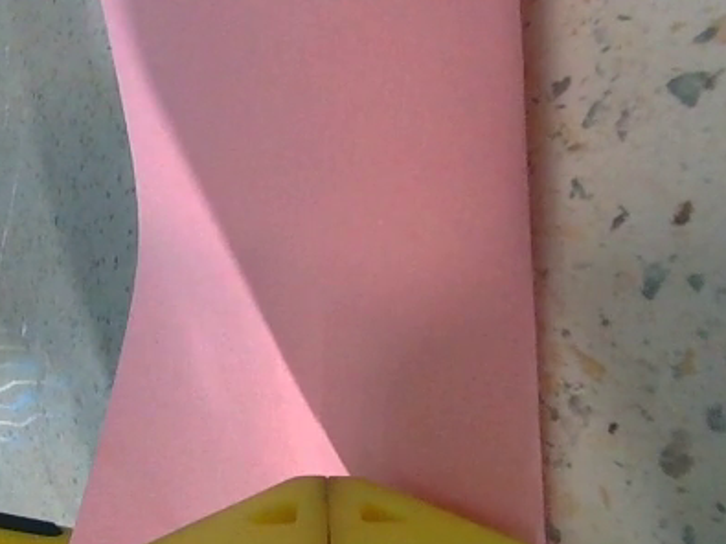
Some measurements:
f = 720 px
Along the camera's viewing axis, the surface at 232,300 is 129 millimeters out.
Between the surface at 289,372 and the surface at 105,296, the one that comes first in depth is the surface at 289,372.
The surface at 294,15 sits 112 millimeters from the camera.
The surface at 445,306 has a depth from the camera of 88 millimeters.
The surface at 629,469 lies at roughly 73 millimeters from the camera.
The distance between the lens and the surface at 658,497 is 70 millimeters.
